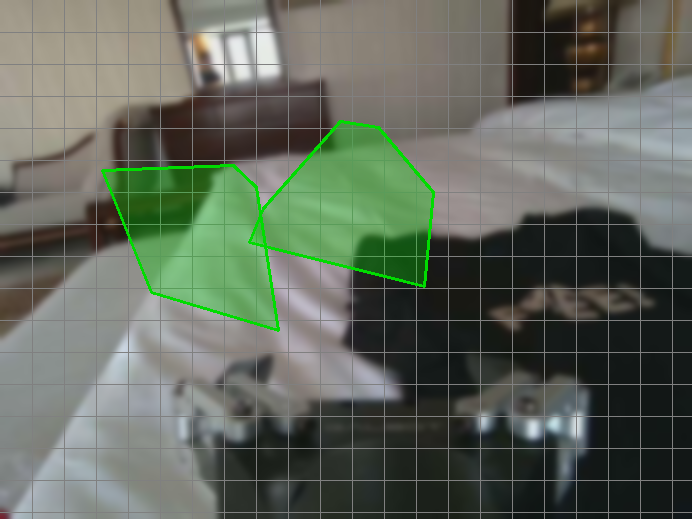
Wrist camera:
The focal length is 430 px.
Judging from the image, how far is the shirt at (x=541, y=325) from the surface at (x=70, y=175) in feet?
Approx. 12 feet
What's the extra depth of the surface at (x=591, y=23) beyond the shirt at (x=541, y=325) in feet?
Approx. 6 feet
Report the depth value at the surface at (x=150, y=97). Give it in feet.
Approx. 10 feet
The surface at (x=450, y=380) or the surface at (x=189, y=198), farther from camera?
The surface at (x=189, y=198)
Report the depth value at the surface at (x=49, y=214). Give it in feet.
Approx. 9 feet
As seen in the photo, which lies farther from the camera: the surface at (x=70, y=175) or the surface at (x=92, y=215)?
The surface at (x=70, y=175)
